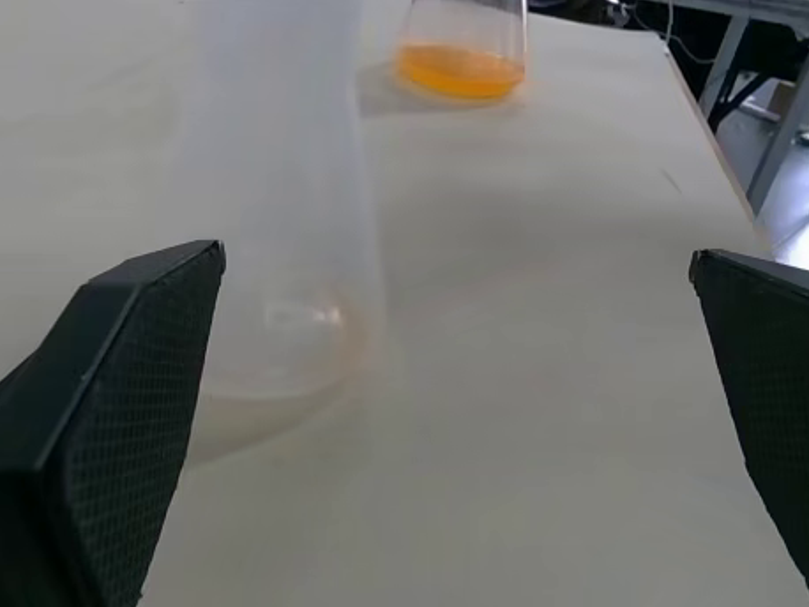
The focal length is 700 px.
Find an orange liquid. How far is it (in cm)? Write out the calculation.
Pixel: (451, 71)
Edges: (396, 59), (515, 84)
Apparent size = √((515 − 396)² + (84 − 59)²) = 122 px
Physical size ≈ 8.3 cm
Depth = focal length × physical size ÷ apparent size = 700 × 8.3 ÷ 122 = 47.6 cm
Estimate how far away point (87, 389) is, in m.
0.061
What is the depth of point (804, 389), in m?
0.074
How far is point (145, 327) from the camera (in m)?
0.072
